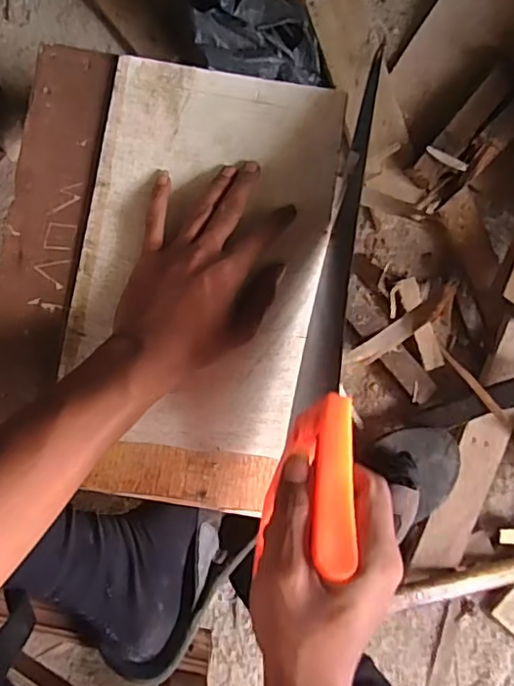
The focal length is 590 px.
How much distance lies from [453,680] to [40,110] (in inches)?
31.26

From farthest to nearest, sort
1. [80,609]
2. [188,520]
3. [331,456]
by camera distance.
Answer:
[188,520], [80,609], [331,456]

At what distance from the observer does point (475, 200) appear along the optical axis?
2.439 ft

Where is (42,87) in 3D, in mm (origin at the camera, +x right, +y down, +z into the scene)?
(-169, -201, 433)

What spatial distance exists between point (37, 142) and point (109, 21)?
11.90 inches

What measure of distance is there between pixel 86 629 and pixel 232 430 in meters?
0.261

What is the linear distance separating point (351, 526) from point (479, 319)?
0.467 metres

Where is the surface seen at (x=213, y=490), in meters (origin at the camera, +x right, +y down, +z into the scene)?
(-0.035, 0.110, 0.459)

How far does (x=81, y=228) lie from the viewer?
1.435 ft

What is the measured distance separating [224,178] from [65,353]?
17.9 centimetres

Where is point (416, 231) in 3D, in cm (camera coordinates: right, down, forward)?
(19.0, -13.9, 73.9)

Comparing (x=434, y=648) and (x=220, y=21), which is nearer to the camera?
(x=220, y=21)

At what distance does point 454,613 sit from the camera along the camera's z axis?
2.590 feet

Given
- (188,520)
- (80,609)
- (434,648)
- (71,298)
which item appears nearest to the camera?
(71,298)

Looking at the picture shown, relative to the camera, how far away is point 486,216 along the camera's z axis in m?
0.763

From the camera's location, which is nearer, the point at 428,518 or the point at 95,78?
the point at 95,78

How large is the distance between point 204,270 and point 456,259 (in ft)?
1.397

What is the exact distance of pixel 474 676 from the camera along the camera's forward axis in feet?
2.611

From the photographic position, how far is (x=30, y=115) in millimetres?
433

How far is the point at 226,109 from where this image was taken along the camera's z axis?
1.498 feet

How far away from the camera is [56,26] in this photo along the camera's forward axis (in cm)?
63.8

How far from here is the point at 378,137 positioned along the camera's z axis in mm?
708

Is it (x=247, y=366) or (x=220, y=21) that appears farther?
(x=220, y=21)
